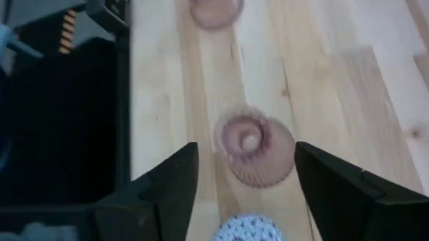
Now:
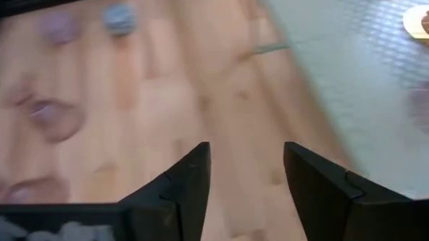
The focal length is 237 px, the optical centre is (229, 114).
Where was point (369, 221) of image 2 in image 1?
on the gripper
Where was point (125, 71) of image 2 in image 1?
out of view
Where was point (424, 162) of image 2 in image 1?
out of view
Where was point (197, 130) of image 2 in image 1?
out of view
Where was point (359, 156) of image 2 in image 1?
out of view
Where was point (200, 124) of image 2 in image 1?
out of view
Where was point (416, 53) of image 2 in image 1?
out of view
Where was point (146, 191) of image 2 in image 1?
on the gripper
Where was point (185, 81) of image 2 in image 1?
out of view
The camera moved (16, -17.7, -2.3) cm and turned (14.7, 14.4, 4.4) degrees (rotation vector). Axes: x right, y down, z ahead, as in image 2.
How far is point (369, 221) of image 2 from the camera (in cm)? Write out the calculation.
Match in image 1: it moves with the camera, so can't triangulate
Estimated depth ≈ 5.4 cm
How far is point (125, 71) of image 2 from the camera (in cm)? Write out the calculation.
Match in image 1: out of view, so can't triangulate
Estimated depth ≈ 42.9 cm
